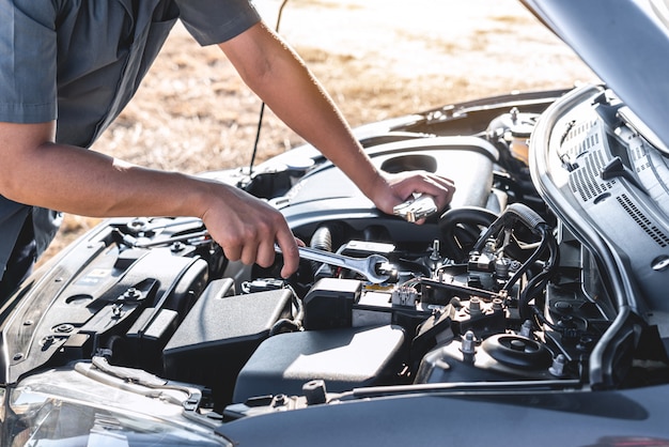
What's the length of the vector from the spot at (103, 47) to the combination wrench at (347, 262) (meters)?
0.36 meters.

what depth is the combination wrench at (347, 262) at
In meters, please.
1.27 meters.

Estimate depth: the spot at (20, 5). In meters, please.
1.17 meters.

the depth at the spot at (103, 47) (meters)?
1.30 meters.

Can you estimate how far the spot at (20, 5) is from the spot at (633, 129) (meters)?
0.70 meters.

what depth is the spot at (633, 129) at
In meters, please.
1.39 meters.

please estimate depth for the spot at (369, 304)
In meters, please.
1.21 meters.

